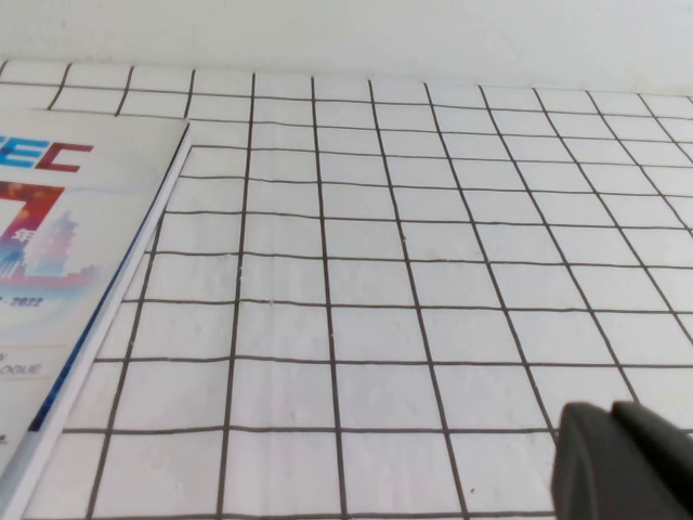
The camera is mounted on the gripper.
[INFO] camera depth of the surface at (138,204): 0.40 m
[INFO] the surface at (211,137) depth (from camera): 0.49 m
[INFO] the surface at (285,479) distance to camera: 0.28 m
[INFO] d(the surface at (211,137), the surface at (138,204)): 0.11 m
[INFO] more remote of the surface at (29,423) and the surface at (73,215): The surface at (73,215)
